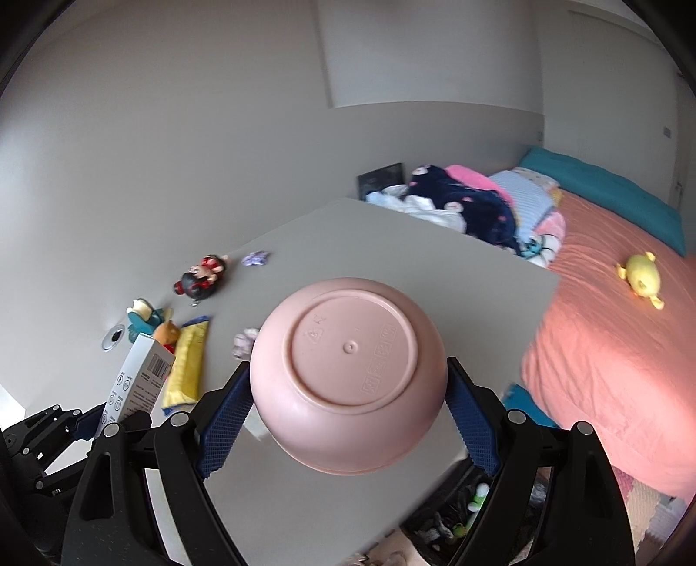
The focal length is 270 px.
> So how far away from us is the pink plastic bowl at x=348, y=370 in this picture? Reply in plain English.
8.2 cm.
> What distance is pixel x=154, y=174 from the camera at? Reply in plain English.
It's 32.2 cm away.
> Which of the two, pixel x=547, y=144 or pixel x=268, y=468, is further from the camera? Reply in plain English.
It's pixel x=547, y=144.
> The pink plastic bowl at x=348, y=370 is how far from pixel x=268, y=183? Reply in plain English.
48.4 cm
> what depth is pixel x=268, y=183 at
Reply in plain English.
I'd estimate 47.3 cm.
> Work out whether pixel x=280, y=419 or pixel x=212, y=223 is the more distant one. Reply in plain English.
Pixel x=212, y=223, I'd say.
> what is distance of pixel x=526, y=224 to the camera
Reply in plain English.
The camera is 68.3 cm from pixel x=526, y=224.
> Please estimate how far pixel x=268, y=468 lies from pixel x=212, y=223. Reply in plain English.
My estimate is 41.5 cm.
